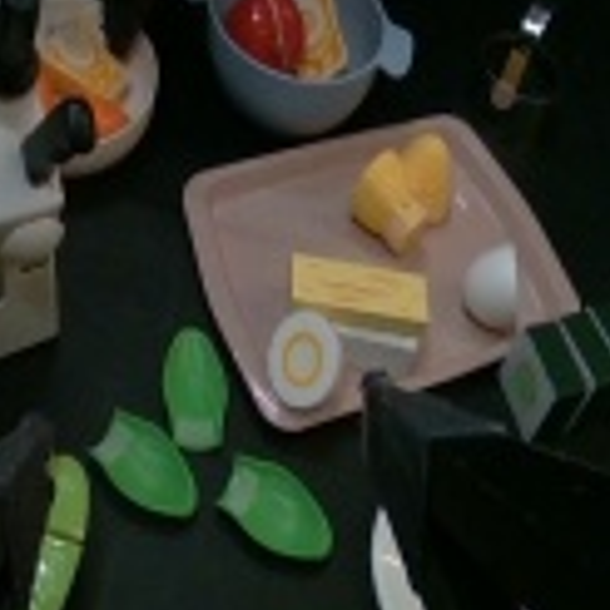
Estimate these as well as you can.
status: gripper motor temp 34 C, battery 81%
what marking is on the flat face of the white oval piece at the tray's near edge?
A yellow-orange oval ring

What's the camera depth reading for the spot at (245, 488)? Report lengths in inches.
15.1 inches

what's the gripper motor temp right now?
The gripper motor is at 34 C.

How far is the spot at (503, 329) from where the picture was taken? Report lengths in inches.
18.8 inches

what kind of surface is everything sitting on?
A dark, black tabletop

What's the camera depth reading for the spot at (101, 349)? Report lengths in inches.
16.3 inches

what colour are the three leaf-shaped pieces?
Green

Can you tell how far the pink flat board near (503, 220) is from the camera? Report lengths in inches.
21.3 inches

